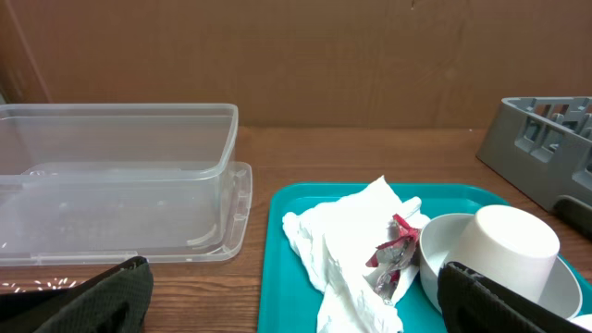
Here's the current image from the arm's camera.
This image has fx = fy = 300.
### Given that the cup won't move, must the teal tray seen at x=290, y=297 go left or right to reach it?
right

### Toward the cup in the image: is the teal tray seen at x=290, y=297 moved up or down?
up

